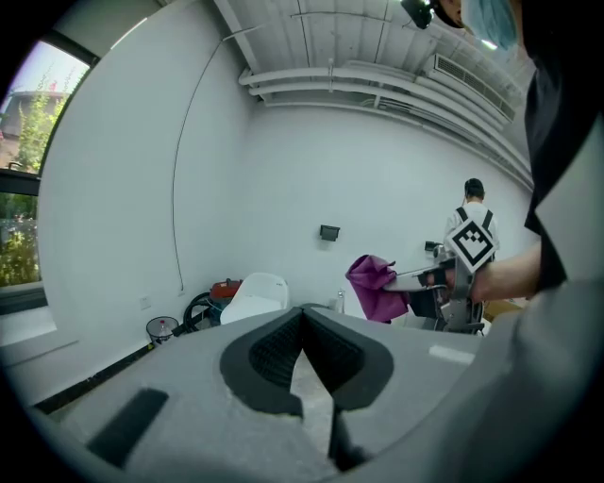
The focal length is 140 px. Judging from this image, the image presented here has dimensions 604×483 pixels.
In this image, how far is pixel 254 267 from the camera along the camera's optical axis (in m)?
1.491

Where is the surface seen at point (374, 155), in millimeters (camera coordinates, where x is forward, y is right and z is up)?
(1239, 749, 874)

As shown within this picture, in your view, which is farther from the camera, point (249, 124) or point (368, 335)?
point (249, 124)

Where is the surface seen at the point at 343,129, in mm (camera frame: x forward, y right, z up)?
(1276, 464, 1196)

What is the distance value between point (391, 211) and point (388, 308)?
131.7 cm

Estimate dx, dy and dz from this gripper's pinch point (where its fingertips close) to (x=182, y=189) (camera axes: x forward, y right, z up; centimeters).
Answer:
(73.7, -88.6, 43.5)

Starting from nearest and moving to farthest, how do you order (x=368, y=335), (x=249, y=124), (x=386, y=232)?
(x=368, y=335), (x=386, y=232), (x=249, y=124)

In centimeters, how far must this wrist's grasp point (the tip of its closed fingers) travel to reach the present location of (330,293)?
137.5

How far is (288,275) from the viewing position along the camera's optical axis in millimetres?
1431

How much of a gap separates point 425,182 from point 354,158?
0.803 metres

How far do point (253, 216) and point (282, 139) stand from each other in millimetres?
926

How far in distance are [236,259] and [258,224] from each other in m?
0.477

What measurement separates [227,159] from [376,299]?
1653 millimetres

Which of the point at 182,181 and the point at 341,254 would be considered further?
the point at 341,254

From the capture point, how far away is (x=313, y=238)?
4.500ft

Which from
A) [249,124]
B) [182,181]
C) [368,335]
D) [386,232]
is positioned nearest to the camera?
[368,335]

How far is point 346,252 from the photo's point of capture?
4.358 ft

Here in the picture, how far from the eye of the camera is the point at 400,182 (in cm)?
120.6

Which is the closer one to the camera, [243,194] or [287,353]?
[287,353]

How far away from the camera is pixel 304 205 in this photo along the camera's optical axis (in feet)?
4.492

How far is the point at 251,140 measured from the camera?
56.67 inches

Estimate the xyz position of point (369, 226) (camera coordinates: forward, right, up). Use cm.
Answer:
(128.0, 65.4, 13.0)

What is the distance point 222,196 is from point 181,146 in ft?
2.040

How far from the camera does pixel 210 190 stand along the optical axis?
1138 millimetres

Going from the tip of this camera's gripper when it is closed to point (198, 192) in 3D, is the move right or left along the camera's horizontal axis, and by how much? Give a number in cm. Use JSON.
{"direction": "left", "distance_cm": 85.8}

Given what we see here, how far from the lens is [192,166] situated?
2.876 feet

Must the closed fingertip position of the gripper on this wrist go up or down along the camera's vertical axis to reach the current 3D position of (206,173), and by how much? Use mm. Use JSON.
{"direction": "up", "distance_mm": 639}
